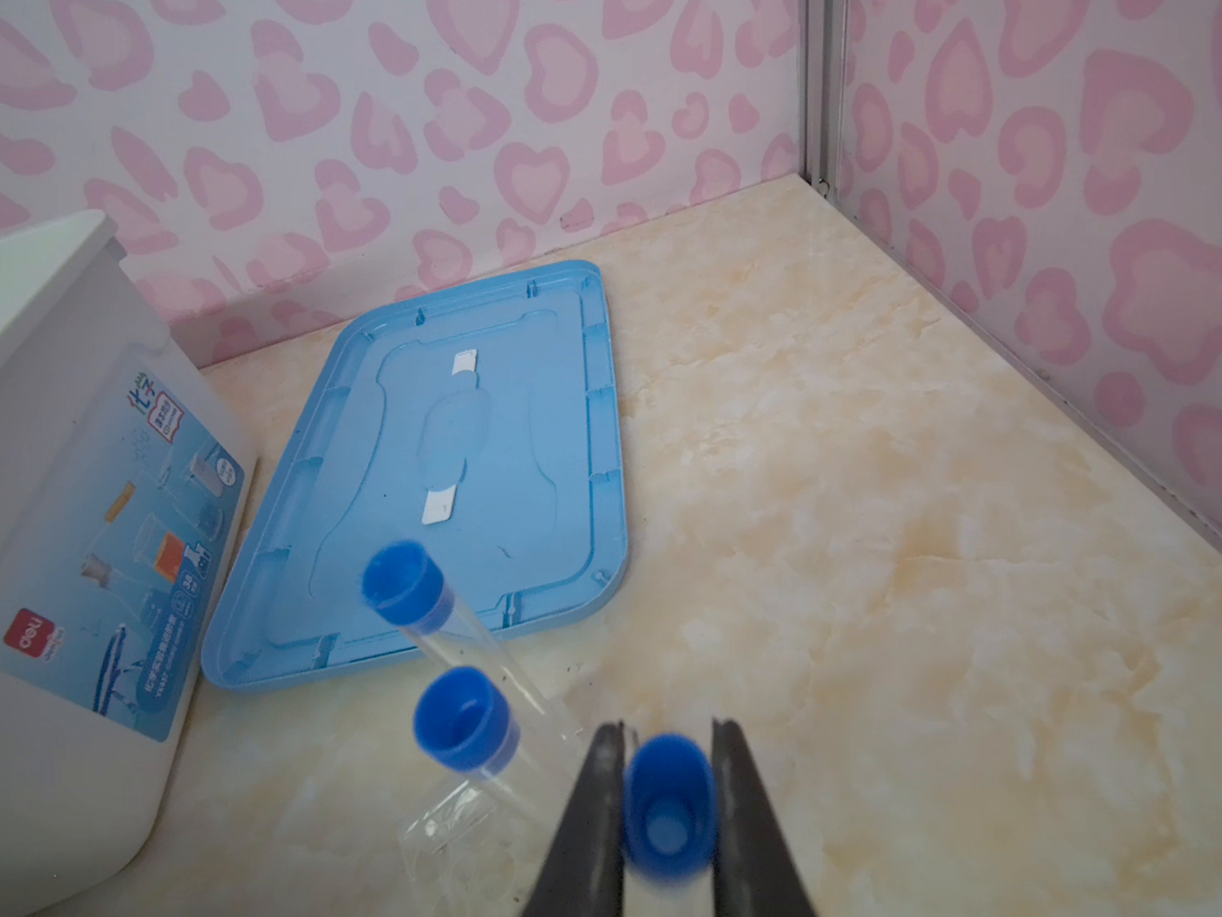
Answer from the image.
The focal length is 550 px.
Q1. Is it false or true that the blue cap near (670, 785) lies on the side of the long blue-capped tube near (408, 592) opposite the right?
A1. false

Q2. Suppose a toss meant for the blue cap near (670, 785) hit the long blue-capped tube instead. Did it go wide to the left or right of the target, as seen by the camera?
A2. left

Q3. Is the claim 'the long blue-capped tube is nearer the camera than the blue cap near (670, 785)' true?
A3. no

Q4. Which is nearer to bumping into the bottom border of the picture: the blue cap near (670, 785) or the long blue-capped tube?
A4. the blue cap

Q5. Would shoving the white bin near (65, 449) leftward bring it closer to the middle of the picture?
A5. no

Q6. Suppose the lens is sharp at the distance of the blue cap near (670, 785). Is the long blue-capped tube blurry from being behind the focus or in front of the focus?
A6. behind the focus

